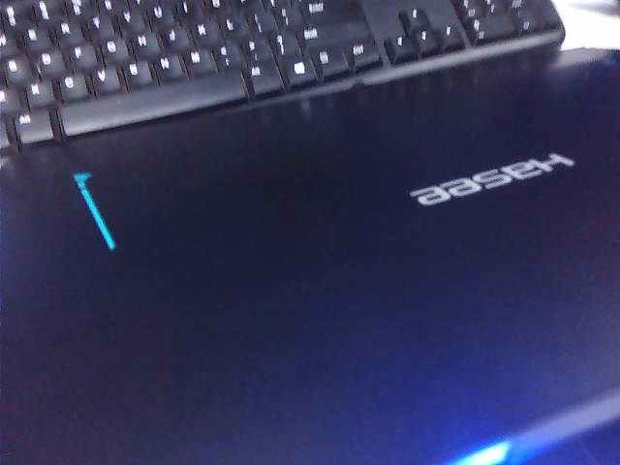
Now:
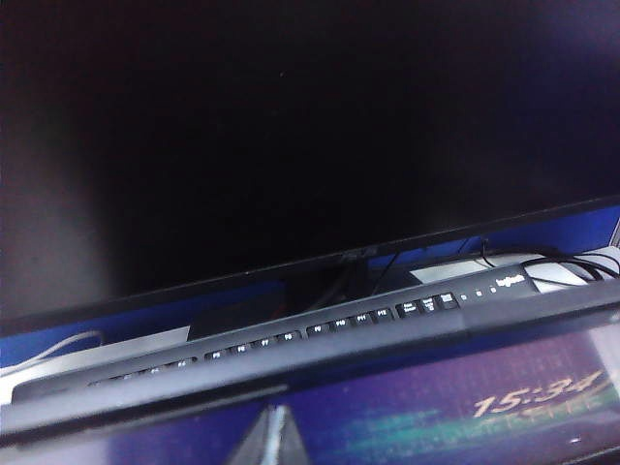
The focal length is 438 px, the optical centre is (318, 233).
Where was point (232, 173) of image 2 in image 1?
out of view
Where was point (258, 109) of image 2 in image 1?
out of view
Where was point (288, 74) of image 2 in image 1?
out of view
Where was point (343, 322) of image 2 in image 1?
out of view
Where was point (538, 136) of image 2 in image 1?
out of view
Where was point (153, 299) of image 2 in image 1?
out of view
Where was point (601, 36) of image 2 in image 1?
out of view
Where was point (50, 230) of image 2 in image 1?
out of view
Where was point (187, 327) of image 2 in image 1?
out of view
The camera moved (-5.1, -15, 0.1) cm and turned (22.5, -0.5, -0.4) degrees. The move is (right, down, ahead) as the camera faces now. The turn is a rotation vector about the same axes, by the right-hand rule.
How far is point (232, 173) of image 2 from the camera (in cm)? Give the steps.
Same point in image 1: out of view, so can't triangulate
Depth ≈ 25.3 cm
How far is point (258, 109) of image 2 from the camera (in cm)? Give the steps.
Same point in image 1: out of view, so can't triangulate
Depth ≈ 23.7 cm
